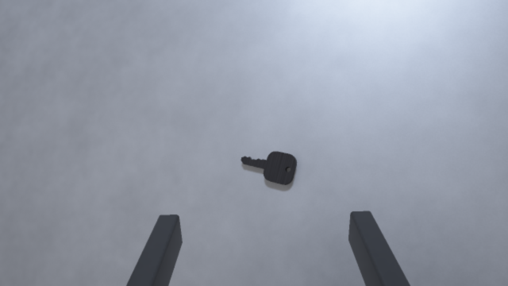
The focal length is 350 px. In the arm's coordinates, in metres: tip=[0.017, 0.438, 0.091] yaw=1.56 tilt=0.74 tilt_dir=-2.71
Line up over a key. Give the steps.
Key: pixel (275, 167)
Spot straight below the gripper: (305, 231)
Offset right in the image: about -0.021 m
Offset up in the image: about 0.047 m
Image right, in the arm's axes = (cos(yaw), sin(yaw)) = (cos(1.56), sin(1.56)) = (0.011, 1.000)
Image up, in the arm's axes = (-sin(yaw), cos(yaw)) = (-1.000, 0.011)
Move = offset right * image right + offset up * image up = -0.021 * (0.011, 1.000) + 0.047 * (-1.000, 0.011) = (-0.047, -0.020) m
Goal = tip + move = (0.017, 0.438) + (-0.047, -0.020) = (-0.030, 0.418) m
Distance to move = sqrt((-0.047)^2 + (-0.020)^2) = 0.051 m
Lined up to begin with (within 0.02 m)? 0.051 >= 0.02, so no
